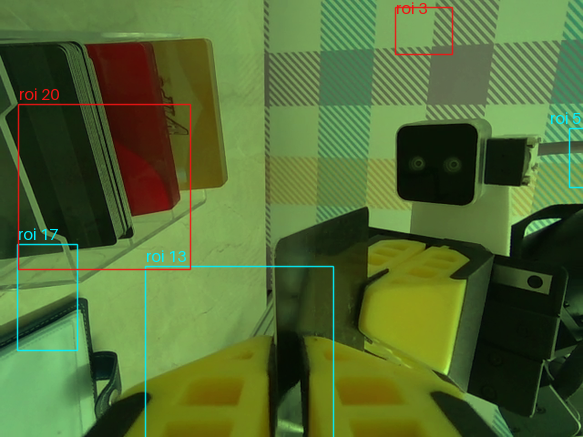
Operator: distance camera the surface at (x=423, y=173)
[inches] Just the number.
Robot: 7.5
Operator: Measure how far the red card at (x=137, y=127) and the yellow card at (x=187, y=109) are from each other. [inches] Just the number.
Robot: 1.4
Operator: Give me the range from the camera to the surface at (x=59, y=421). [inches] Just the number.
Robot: 8.0
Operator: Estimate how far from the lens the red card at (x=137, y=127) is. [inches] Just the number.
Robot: 7.0
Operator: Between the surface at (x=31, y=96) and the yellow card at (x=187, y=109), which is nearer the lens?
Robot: surface at (x=31, y=96)
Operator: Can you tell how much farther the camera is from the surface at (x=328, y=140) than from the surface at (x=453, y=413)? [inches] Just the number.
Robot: 22.5
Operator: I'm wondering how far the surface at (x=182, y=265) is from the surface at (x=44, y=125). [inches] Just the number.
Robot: 8.6
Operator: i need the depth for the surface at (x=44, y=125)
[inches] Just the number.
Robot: 5.6
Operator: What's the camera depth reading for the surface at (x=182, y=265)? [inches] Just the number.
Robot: 13.6
